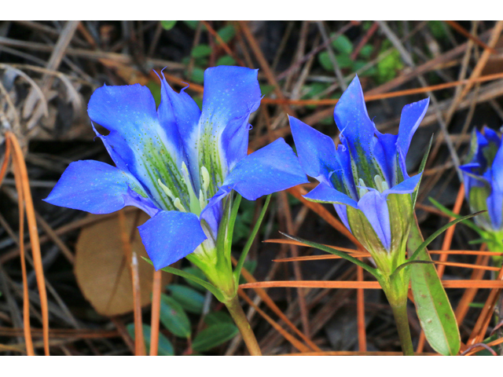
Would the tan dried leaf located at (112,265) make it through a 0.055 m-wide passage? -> Yes.
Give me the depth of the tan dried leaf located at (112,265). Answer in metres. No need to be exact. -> Roughly 0.19 m.
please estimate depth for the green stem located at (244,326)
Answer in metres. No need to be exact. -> Roughly 0.13 m.
